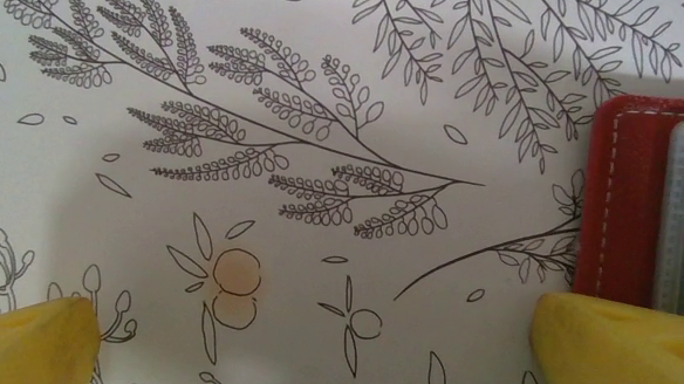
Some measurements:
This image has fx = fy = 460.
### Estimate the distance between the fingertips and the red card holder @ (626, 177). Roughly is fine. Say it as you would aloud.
seven centimetres

